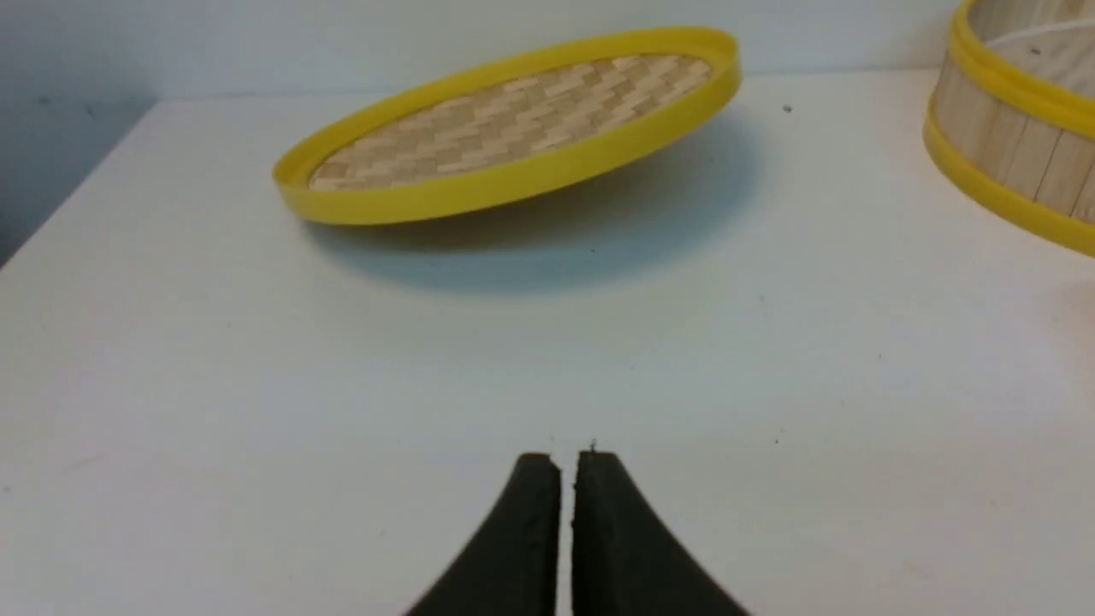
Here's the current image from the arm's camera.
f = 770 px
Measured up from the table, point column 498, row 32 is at 42 mm.
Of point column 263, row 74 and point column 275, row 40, point column 263, row 74 is lower.
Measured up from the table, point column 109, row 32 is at 53 mm.
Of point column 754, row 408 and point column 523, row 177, point column 754, row 408 is lower.
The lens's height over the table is 234 mm.
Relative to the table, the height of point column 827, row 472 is 0 mm.
